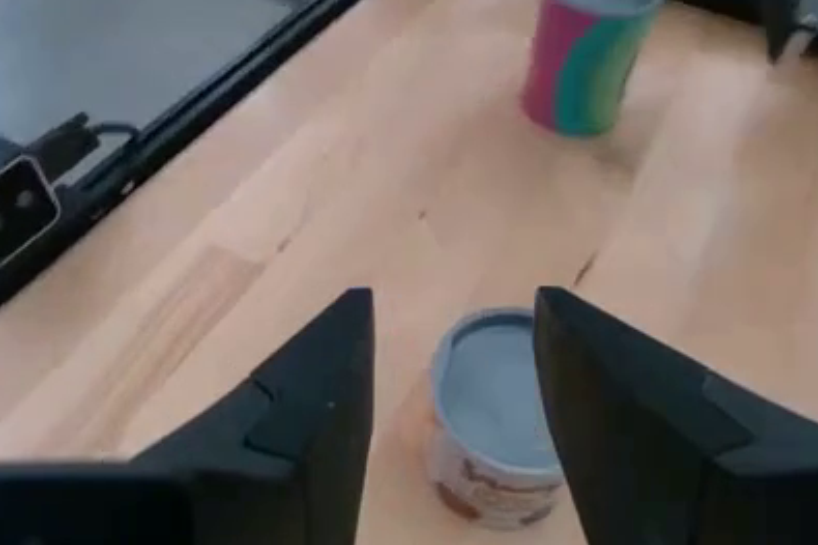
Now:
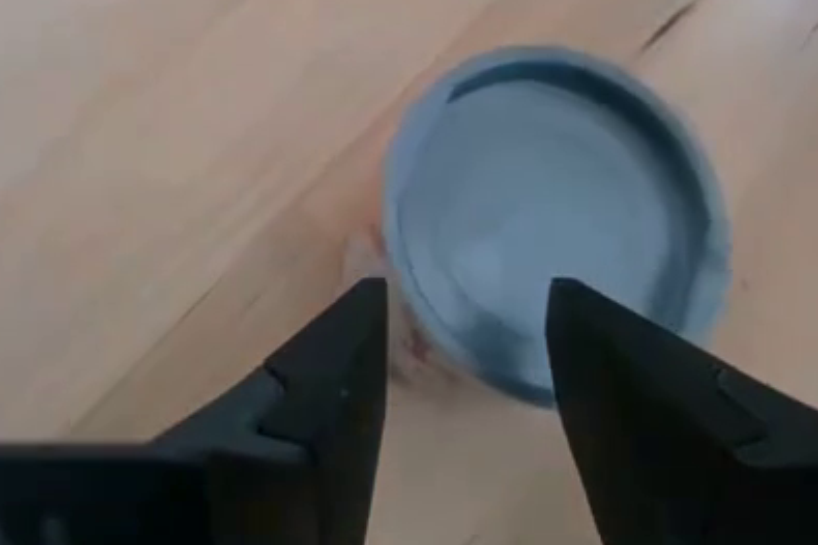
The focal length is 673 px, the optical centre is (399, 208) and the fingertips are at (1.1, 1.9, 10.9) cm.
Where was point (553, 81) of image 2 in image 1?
[514, 324]
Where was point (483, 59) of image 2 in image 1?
[469, 317]
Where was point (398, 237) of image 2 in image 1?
[445, 411]
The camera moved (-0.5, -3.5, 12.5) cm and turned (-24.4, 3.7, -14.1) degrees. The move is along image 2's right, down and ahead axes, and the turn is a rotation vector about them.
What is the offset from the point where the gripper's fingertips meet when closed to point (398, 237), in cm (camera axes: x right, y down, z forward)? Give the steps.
In image 1: (445, 411)
Lens distortion: small
Without the rotation = (445, 411) rotated by (24.4, -3.7, 14.1) degrees = (386, 120)
Shift in y = 120 - 237 = -117 px
Pixels from centre = 120 - 208 = -88 px
Depth = (focal length * move down - pixels from centre * move ahead) / shift = (673 * (-3.5) - (-88) * 12.5) / (-117) = (-2355.5 - (-1100)) / (-117) = -1255.5 / (-117) = 10.7 cm
Right of the camera = (x - centre x) * depth / focal length = (398 - 399) * 10.7 / 673 = 0.0 cm
Down from the camera = (y - centre y) * depth / focal length = (237 - 208) * 10.7 / 673 = 0.5 cm
Offset = (right, down, depth) - fingertips = (0.0, 0.5, 10.7) - (1.1, 1.9, 10.9) = (-1.1, -1.4, -0.2) cm
Would the fingertips close on that exact spot? maybe
